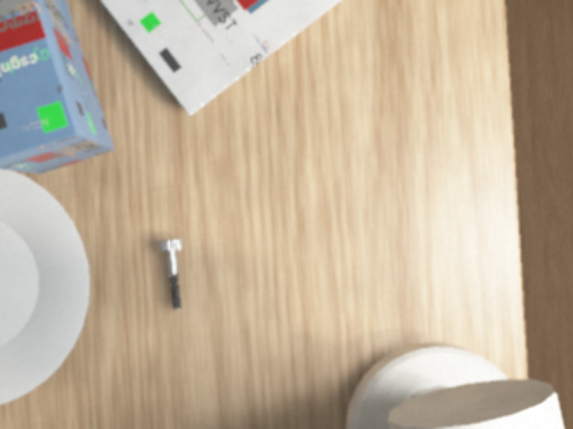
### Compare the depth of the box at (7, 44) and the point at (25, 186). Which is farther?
The point at (25, 186).

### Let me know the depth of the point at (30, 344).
80.2 cm.

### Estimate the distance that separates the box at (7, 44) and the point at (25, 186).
22.0 cm.

